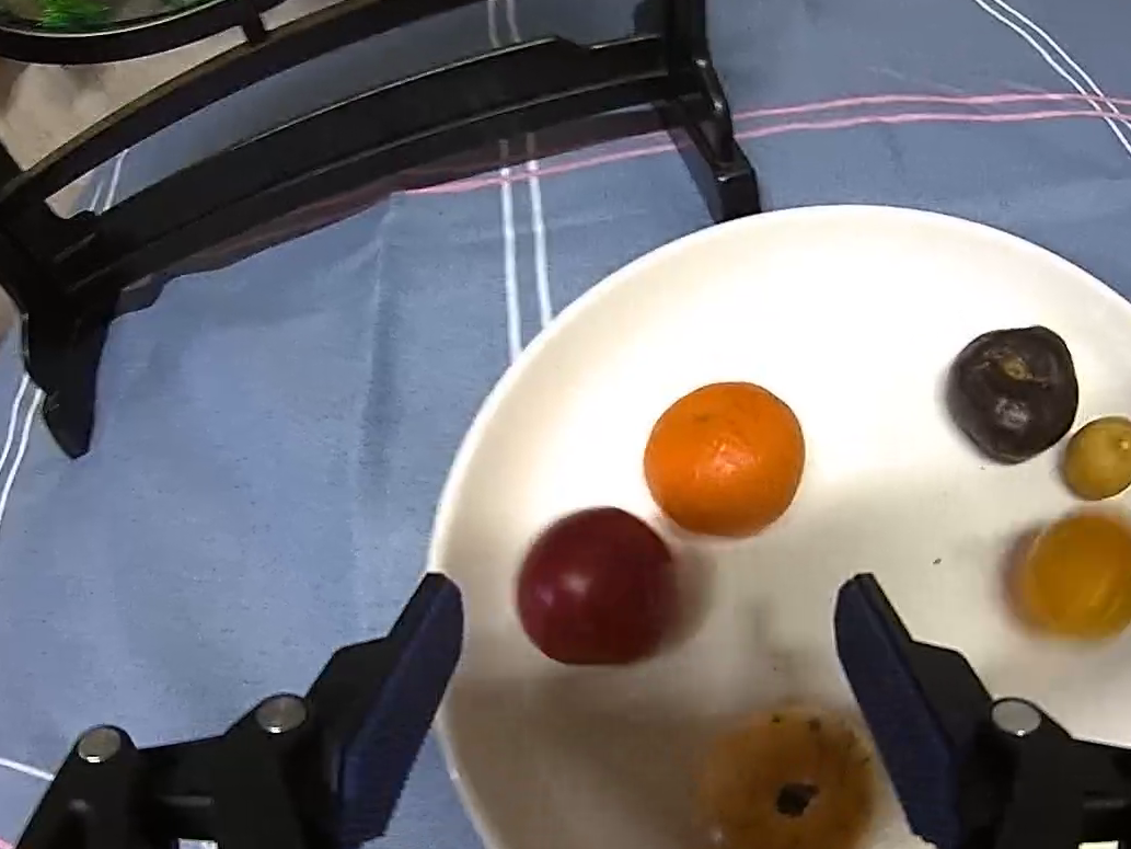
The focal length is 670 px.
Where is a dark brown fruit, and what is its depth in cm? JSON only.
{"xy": [1014, 381], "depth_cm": 18.5}
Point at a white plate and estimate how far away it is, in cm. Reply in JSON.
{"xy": [850, 312], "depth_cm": 22.0}
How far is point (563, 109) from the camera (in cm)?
27.4
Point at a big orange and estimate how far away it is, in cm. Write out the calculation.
Pixel: (728, 450)
Edge pixels: (644, 460), (804, 460)
Span in pixels = 804 − 644 = 160 px
True span ≈ 4.3 cm
Depth = focal length × true span / span in pixels = 670 × 4.3 / 160 = 18.0 cm
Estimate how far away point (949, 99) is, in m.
0.283
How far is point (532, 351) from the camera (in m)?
0.200
